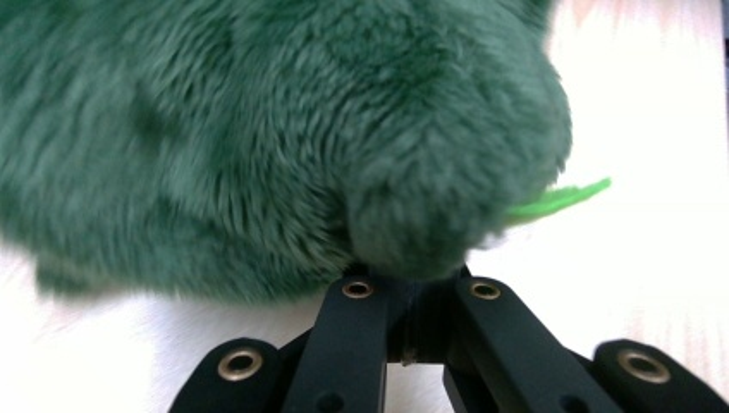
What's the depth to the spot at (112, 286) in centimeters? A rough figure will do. 9 cm
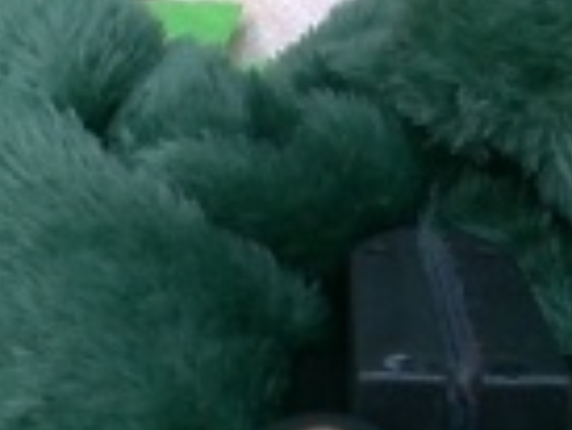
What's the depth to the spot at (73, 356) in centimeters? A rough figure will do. 9 cm
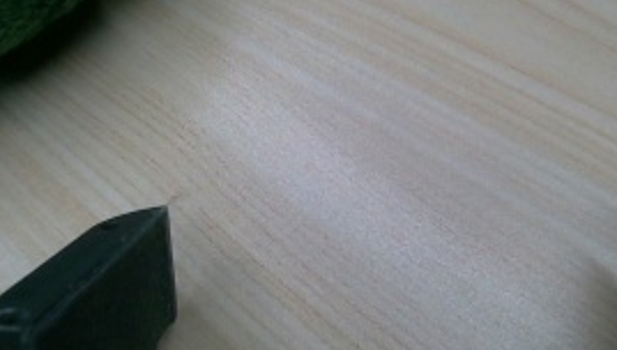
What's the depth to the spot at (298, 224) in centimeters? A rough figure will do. 11 cm
